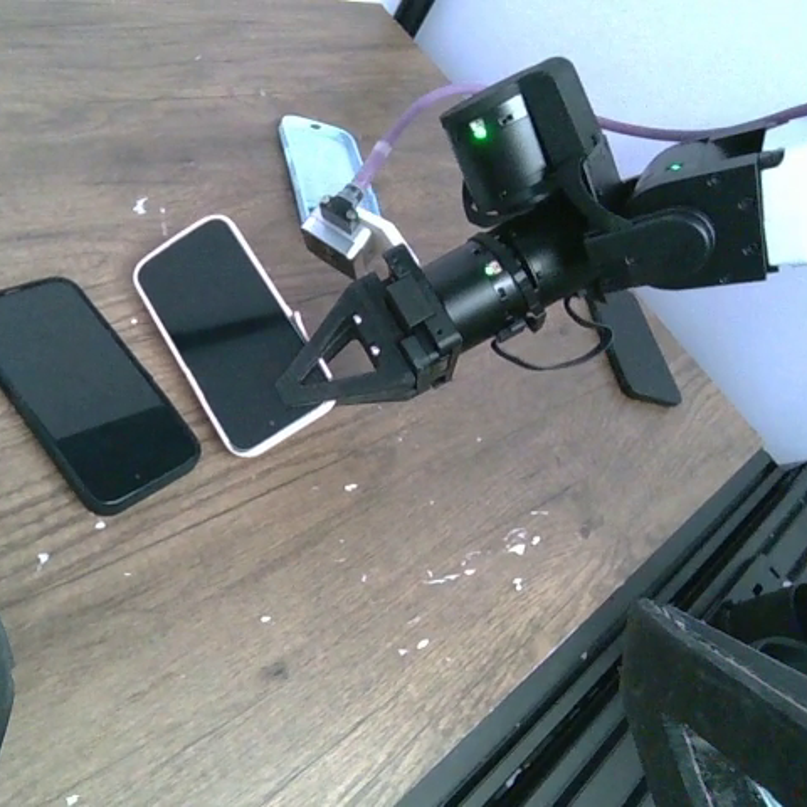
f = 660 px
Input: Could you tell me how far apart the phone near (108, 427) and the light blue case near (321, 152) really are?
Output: 366 millimeters.
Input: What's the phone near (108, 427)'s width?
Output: 74 millimeters.
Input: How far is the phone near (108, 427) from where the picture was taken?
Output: 369 millimeters.
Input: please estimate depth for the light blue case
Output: 608 millimeters.
